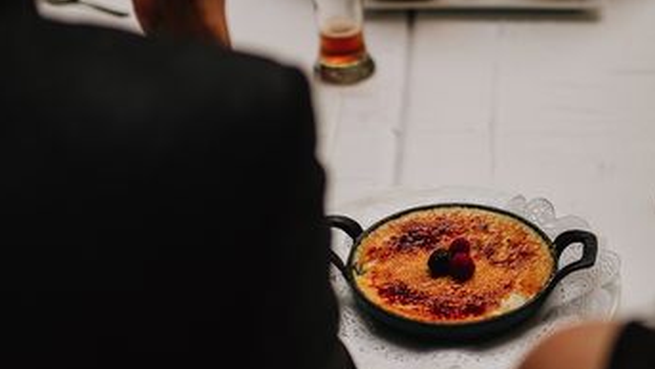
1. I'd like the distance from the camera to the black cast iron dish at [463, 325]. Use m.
Estimated at 1.30 m.
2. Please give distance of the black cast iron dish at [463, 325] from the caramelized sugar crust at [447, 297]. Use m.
~0.05 m
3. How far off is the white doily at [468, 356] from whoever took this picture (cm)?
The white doily at [468, 356] sits about 131 cm away.
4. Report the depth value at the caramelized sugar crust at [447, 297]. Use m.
Depth: 1.35 m.
